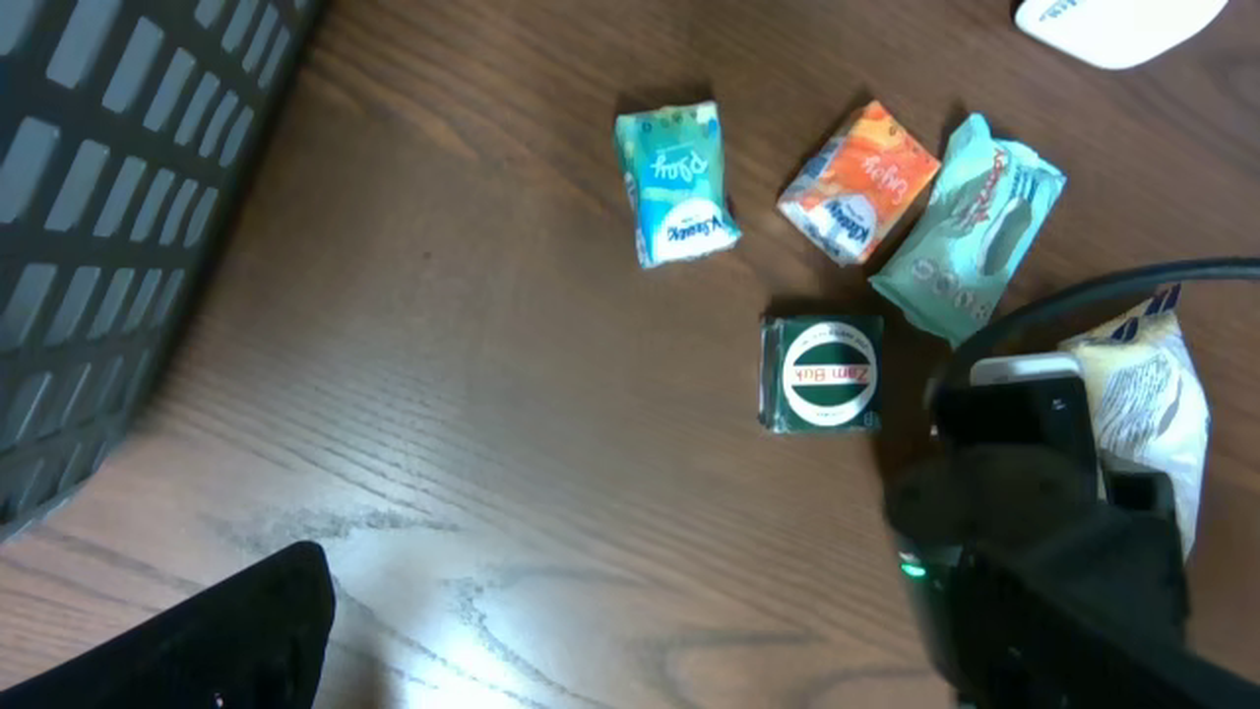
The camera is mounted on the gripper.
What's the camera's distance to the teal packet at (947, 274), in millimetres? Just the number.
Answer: 341
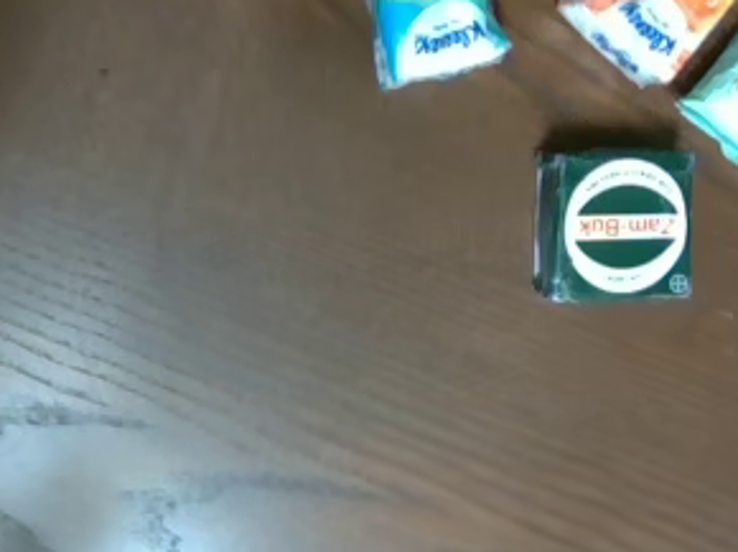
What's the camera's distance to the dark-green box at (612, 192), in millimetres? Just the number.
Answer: 340
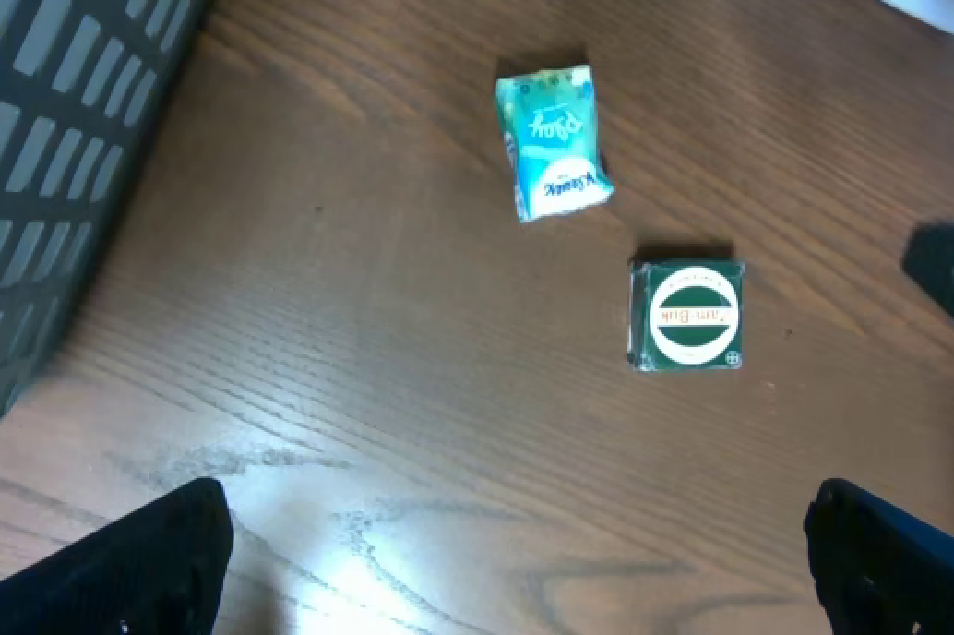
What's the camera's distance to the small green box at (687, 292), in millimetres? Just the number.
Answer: 342
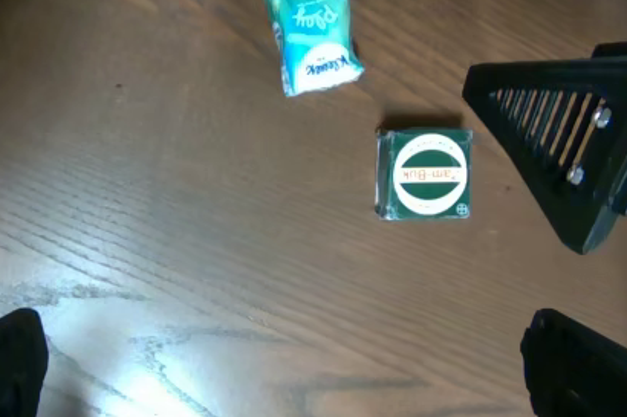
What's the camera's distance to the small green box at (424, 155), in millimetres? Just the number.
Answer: 342
